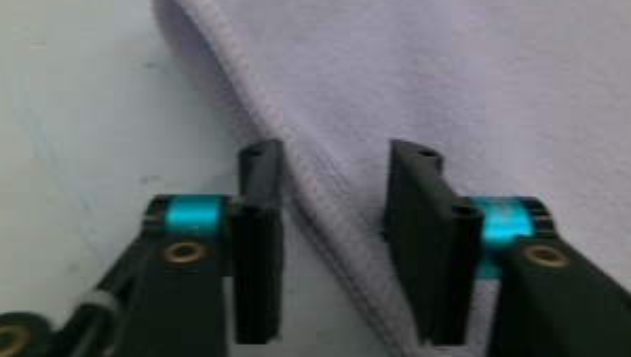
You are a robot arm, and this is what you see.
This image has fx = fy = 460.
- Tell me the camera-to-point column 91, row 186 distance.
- From the lens, point column 91, row 186 is about 10.7 cm away.
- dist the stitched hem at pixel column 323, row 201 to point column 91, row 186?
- Taking depth into account, the stitched hem at pixel column 323, row 201 and point column 91, row 186 are 5.8 cm apart.
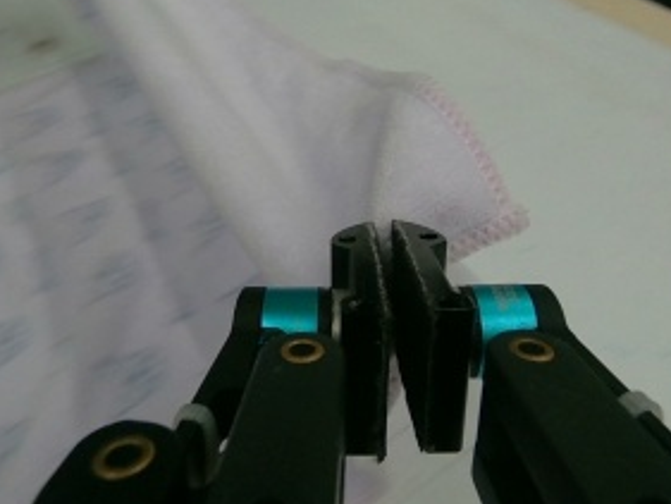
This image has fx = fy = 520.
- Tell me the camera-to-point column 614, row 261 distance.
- From the lens, point column 614, row 261 is about 23.5 cm away.
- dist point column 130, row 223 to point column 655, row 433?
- Taking depth into account, point column 130, row 223 and point column 655, row 433 are 25.3 cm apart.
